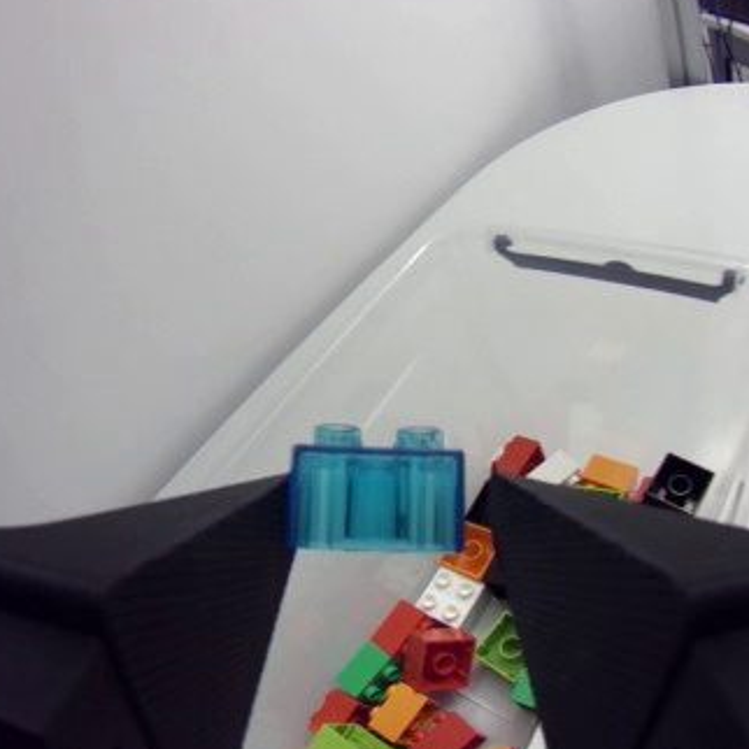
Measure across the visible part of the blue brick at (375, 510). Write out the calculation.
True span ≈ 2.0 cm
Endpoints: (374, 552), (377, 447)
Span in pixels = √((377 − 374)² + (552 − 447)²) = 105 px
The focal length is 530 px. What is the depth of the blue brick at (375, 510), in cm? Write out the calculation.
Distance = focal length × true span / span in pixels = 530 × 2.0 / 105 = 10.1 cm
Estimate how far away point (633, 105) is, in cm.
70.9
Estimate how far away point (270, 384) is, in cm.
51.9
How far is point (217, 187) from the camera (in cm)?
45.4
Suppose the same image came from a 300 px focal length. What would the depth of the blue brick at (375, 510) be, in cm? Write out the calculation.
Distance = focal length × true span / span in pixels = 300 × 2.0 / 105 = 5.7 cm
